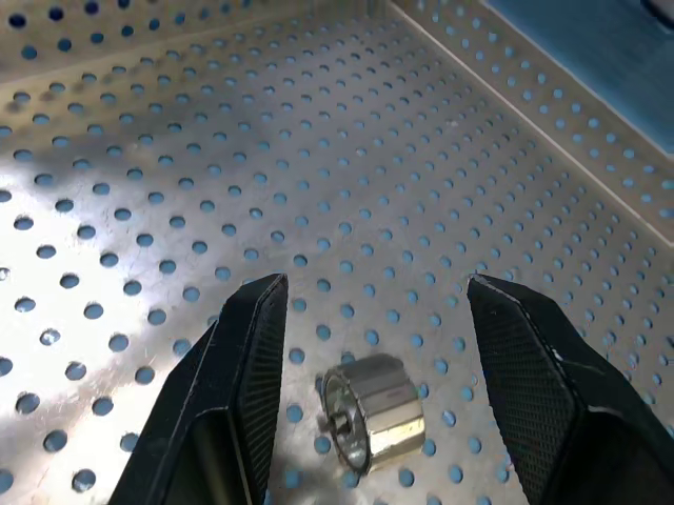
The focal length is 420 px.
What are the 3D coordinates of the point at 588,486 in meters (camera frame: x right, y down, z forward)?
(0.038, 0.035, 0.061)

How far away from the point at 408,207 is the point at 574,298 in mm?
104

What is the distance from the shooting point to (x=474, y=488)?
0.521 ft

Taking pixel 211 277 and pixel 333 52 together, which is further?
pixel 333 52

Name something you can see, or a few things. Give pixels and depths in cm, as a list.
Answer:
- roller (371, 411): 12.8 cm

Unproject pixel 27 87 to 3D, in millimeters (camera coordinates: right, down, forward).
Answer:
(-135, -73, 180)

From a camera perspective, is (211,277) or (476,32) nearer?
(211,277)

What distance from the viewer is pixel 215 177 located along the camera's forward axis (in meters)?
0.19

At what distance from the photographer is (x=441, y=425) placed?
0.547ft

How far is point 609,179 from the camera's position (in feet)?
0.92

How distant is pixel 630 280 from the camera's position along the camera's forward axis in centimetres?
24.6

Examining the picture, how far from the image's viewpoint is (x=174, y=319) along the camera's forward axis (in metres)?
0.15

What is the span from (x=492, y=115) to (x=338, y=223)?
0.518ft

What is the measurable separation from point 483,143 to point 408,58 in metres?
0.08

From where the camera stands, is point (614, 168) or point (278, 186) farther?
point (614, 168)

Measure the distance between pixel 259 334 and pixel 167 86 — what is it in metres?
0.18

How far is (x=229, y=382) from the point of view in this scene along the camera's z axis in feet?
0.21

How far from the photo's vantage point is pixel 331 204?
7.96 inches
